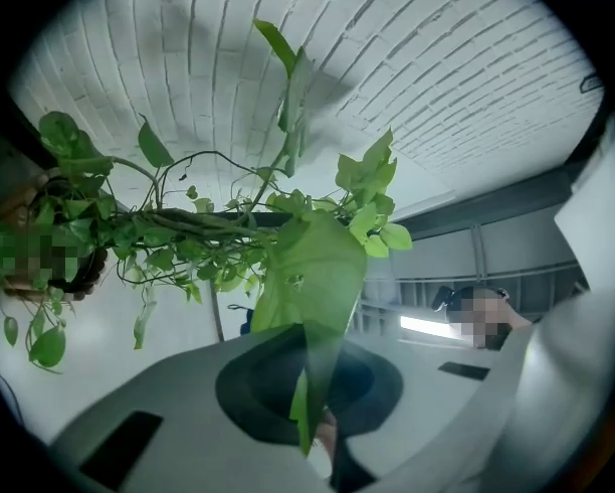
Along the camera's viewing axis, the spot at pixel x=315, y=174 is 81.1 cm out.
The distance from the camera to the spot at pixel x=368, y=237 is 76.2 cm.
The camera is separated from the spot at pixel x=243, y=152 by 56.3 cm.
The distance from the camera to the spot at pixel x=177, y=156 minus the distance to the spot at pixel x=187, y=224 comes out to 12.4 cm.
